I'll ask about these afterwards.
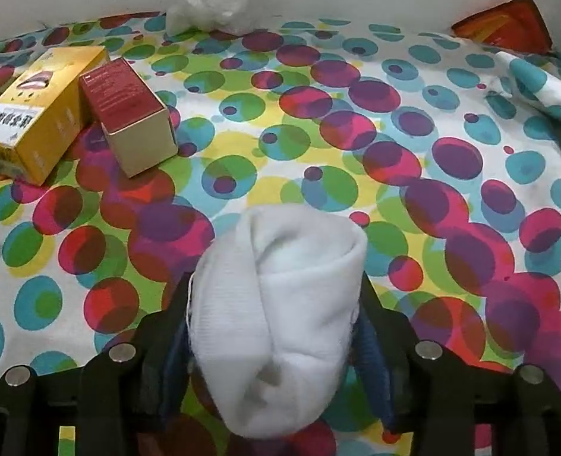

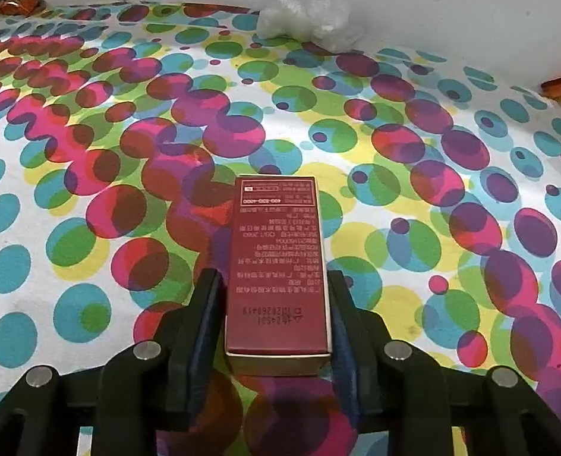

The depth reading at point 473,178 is 163 mm.
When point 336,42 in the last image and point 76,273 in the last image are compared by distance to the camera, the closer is point 76,273 in the last image.
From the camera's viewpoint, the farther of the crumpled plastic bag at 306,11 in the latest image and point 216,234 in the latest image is the crumpled plastic bag at 306,11 in the latest image.
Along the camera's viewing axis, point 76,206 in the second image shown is 148 mm out.
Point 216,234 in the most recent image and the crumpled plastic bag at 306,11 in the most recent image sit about 169 mm from each other.
